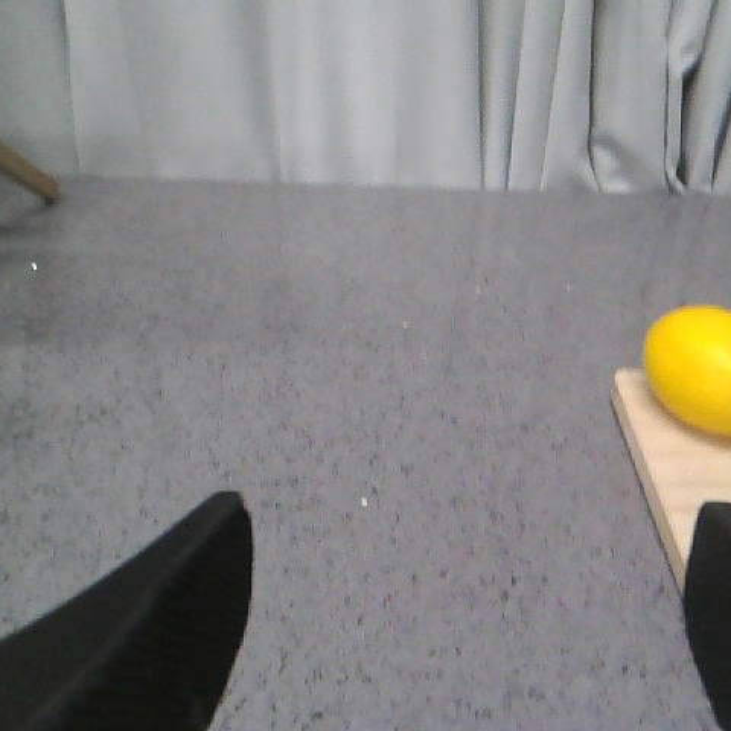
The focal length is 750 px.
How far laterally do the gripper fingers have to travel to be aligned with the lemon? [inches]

right: 5.1 in

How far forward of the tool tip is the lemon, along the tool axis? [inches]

10.0 in

